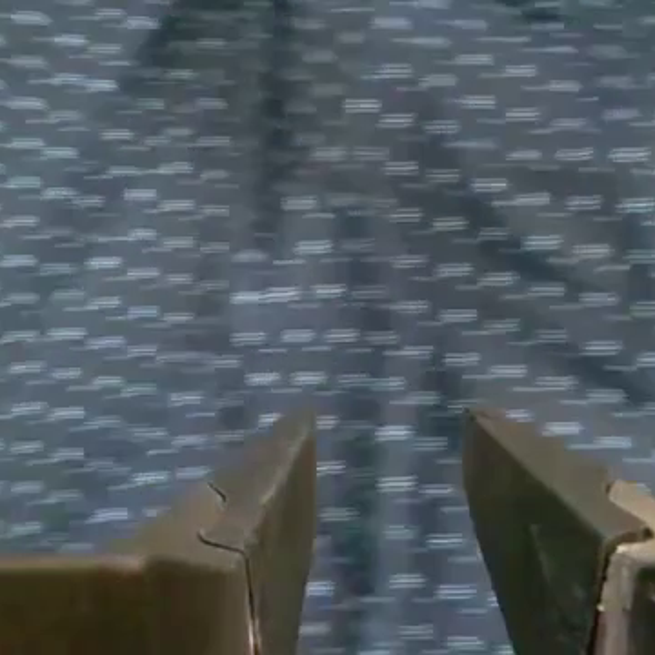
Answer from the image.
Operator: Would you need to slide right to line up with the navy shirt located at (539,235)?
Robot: yes
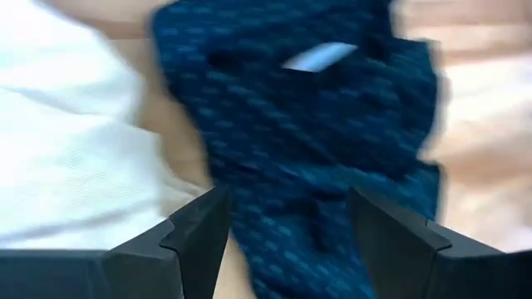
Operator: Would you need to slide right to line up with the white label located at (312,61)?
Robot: yes
